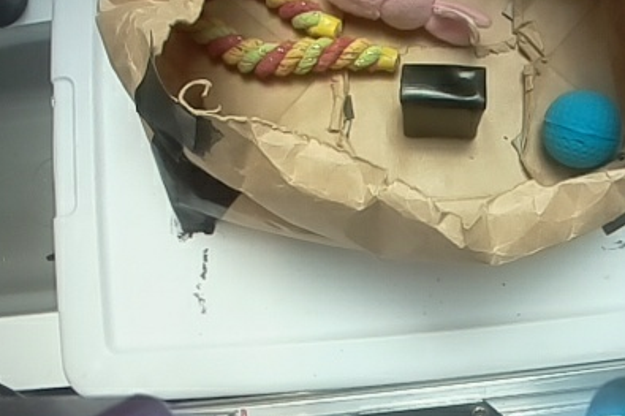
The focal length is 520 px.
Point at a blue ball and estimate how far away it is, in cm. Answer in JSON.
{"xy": [581, 132], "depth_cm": 25.9}
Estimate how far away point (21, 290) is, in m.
0.30
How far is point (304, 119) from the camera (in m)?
0.30
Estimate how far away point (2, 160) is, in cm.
30.3
